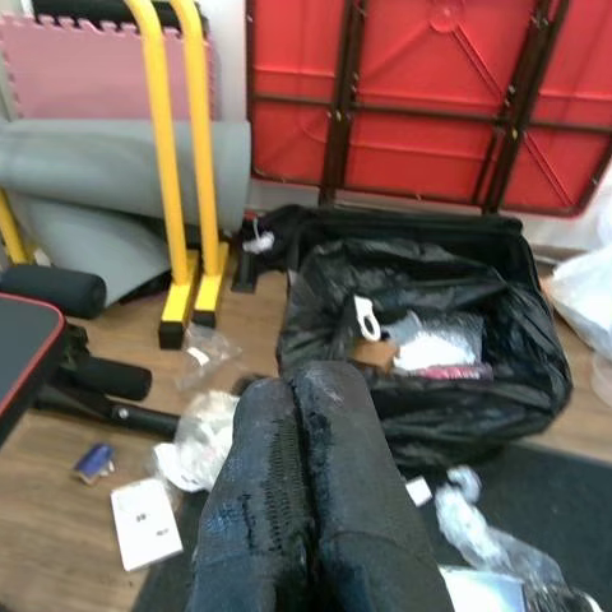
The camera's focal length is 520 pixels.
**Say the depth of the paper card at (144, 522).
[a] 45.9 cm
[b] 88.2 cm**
b

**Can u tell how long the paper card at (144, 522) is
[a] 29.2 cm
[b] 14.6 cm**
b

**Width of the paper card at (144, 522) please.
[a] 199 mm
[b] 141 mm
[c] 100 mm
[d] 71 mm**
c

